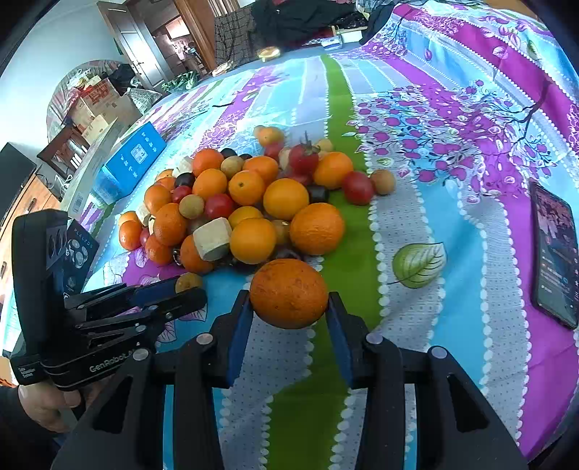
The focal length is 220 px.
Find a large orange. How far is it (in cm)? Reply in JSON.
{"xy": [288, 293], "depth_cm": 10.2}
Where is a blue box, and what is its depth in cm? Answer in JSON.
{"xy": [132, 159], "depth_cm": 34.8}
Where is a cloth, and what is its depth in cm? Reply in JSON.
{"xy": [434, 325], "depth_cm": 10.7}
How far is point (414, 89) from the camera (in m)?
0.301
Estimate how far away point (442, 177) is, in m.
0.170
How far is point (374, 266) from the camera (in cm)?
15.6
